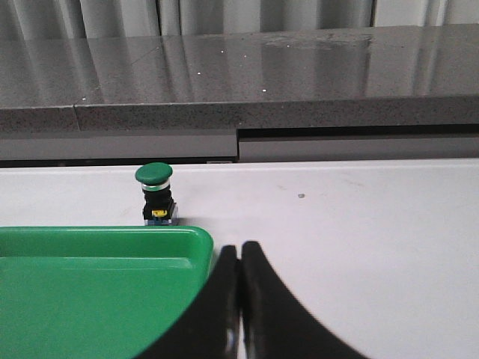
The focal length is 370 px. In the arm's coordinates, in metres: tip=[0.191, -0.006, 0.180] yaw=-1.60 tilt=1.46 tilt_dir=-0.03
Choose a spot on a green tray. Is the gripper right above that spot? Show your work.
Green tray: pixel (88, 292)
Spot straight below the gripper: below the image
Gap right in the image ≈ -0.148 m
Gap up in the image ≈ 0.164 m
Image right, in the arm's axes = (cos(yaw), sin(yaw)) = (cos(-1.60), sin(-1.60)) = (-0.029, -1.000)
Image up, in the arm's axes = (-sin(yaw), cos(yaw)) = (1.000, -0.029)
Move = gap right × image right + gap up × image up = -0.148 × (-0.029, -1.000) + 0.164 × (1.000, -0.029) = (0.168, 0.143) m
Goal = tip + move = (0.191, -0.006) + (0.168, 0.143) = (0.359, 0.137) m
Distance to move = √(0.168² + 0.143²) = 0.221 m
Lined up (within 0.02 m)? 0.221 ≥ 0.02, so no
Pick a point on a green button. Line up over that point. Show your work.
Green button: pixel (153, 173)
Spot straight below the gripper: below the image
Gap right in the image ≈ -0.093 m
Gap up in the image ≈ 0.244 m
Image right, in the arm's axes = (cos(yaw), sin(yaw)) = (cos(-1.60), sin(-1.60)) = (-0.029, -1.000)
Image up, in the arm's axes = (-sin(yaw), cos(yaw)) = (1.000, -0.029)
Move = gap right × image right + gap up × image up = -0.093 × (-0.029, -1.000) + 0.244 × (1.000, -0.029) = (0.247, 0.086) m
Goal = tip + move = (0.191, -0.006) + (0.247, 0.086) = (0.438, 0.080) m
Distance to move = √(0.247² + 0.086²) = 0.262 m
Already lined up (within 0.02 m)? 0.262 ≥ 0.02, so no
